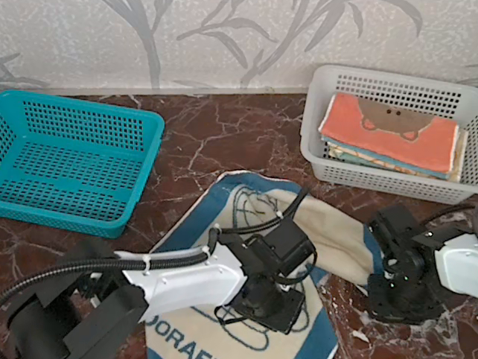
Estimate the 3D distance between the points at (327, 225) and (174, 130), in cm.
39.5
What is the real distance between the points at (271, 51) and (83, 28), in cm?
40.8
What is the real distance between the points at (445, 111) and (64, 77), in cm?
84.6
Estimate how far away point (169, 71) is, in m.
1.255
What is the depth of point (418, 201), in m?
1.059
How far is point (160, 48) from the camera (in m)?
1.205
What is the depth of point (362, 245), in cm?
95.4
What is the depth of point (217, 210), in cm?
104.8
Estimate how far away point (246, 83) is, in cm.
128.8
